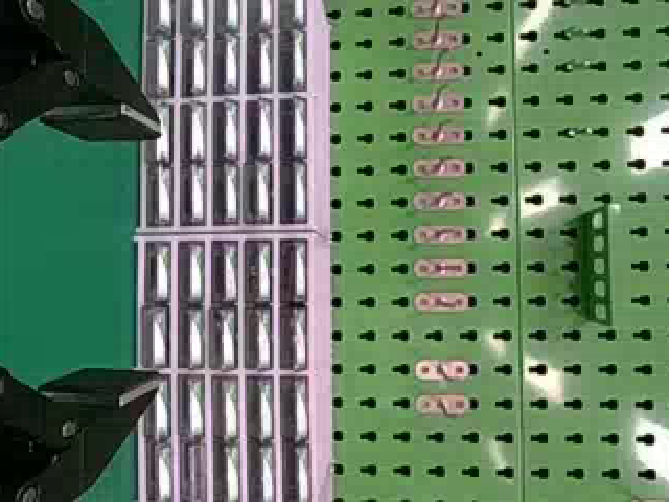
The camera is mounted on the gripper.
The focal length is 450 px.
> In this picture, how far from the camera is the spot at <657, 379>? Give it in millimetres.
616 millimetres
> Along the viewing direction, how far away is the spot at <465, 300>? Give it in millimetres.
655 millimetres
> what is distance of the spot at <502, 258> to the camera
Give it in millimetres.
653 millimetres
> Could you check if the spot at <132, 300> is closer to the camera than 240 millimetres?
no
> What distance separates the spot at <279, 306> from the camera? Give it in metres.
0.53 metres
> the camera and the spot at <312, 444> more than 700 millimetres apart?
no
